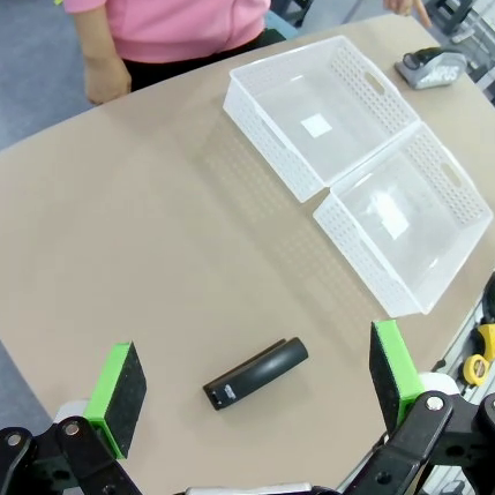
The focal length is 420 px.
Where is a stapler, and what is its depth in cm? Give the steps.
Position in the image: (255, 372)
Edge pixels: (210, 400), (303, 344)
Span in the image = sqrt((303 - 210)^2 + (400 - 344)^2) = 109 px
Actual span ≈ 12.1 cm
Depth = focal length * actual span / span in the image = 420 * 12.1 / 109 = 46.6 cm
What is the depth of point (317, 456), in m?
0.454
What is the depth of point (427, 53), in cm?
77.5
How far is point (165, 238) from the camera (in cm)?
51.5
